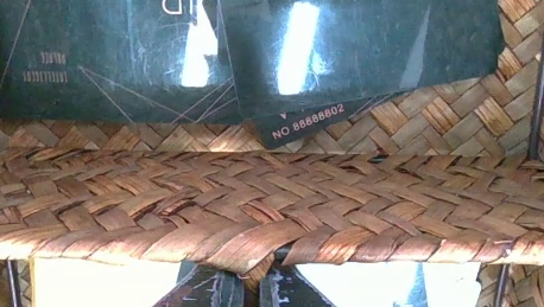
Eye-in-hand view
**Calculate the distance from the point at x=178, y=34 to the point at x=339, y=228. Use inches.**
around 3.7 in

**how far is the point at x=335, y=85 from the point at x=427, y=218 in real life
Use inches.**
around 2.7 in

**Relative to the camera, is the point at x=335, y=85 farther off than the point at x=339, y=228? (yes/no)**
yes

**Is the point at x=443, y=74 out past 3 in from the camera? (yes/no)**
yes

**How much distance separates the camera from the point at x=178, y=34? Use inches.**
around 6.9 in

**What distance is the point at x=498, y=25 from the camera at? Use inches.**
around 6.8 in

